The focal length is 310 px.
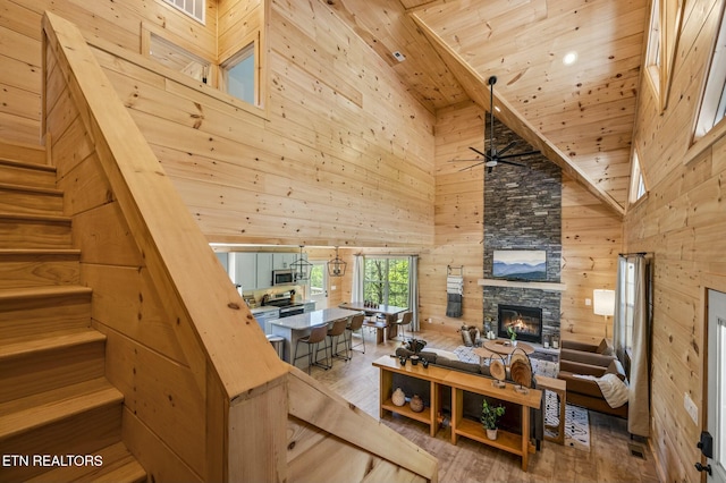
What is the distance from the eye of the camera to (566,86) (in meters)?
4.50

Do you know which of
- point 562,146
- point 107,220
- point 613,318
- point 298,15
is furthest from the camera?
point 613,318

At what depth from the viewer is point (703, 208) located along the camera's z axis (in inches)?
84.1

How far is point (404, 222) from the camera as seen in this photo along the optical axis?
676 cm

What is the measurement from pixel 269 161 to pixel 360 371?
433 centimetres

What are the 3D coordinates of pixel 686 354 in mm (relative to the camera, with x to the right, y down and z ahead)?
(2556, 891, 2410)

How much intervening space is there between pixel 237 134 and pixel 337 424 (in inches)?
133

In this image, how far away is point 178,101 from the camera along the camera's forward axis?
116 inches

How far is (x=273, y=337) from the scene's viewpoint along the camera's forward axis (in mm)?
5699

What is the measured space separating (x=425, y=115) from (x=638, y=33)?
4.69 m

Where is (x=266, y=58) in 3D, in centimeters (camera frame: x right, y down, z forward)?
(-119, -224, 374)

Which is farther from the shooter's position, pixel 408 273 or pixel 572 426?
pixel 408 273

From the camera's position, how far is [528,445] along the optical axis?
3.45 metres

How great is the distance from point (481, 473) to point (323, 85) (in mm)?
5404

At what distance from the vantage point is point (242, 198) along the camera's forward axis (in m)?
3.43

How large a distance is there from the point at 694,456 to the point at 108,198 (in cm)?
389

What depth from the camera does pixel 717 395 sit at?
188 centimetres

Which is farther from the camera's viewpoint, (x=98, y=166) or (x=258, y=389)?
(x=98, y=166)

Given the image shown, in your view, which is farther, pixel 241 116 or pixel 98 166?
pixel 241 116

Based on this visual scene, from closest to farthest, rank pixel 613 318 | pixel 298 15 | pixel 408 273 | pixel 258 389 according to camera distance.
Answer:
pixel 258 389 → pixel 298 15 → pixel 613 318 → pixel 408 273

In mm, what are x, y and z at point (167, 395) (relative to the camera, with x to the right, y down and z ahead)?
(-496, 389, 773)

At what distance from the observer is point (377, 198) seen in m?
5.68

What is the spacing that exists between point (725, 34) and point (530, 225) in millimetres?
6131
